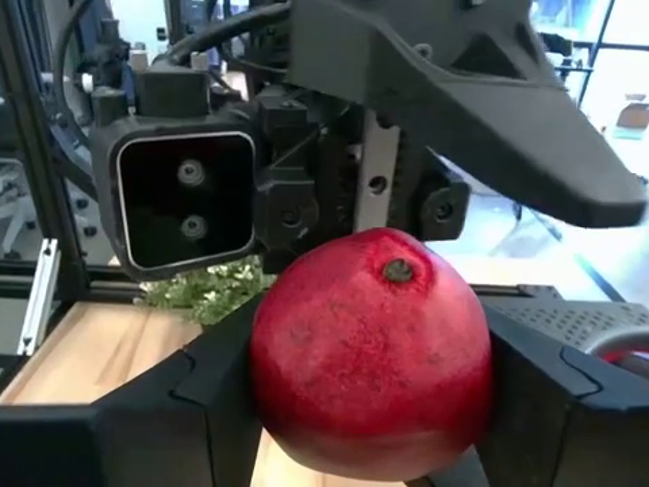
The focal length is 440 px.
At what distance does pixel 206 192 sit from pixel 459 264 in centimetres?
71.8

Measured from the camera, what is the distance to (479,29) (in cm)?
10.3

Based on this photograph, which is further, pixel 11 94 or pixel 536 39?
pixel 11 94

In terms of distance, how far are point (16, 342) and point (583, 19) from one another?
16.724 feet

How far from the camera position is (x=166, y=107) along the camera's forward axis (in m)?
0.129

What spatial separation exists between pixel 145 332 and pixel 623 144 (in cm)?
462.1

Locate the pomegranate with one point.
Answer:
[371,355]

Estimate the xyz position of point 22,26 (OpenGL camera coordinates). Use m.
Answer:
(-0.328, 0.236, -0.471)

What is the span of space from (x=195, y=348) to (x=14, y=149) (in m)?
2.355

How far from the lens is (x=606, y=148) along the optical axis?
61 millimetres

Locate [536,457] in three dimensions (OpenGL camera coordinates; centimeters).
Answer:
(3.3, -3.3, -6.8)

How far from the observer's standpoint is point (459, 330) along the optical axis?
71 millimetres

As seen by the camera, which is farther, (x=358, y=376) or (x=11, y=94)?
(x=11, y=94)

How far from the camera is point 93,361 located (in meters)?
0.550

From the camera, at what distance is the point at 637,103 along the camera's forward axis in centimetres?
413.9

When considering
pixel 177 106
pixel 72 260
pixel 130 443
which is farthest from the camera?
pixel 72 260

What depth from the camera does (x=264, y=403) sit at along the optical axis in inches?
2.94

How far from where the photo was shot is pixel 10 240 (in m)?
2.163
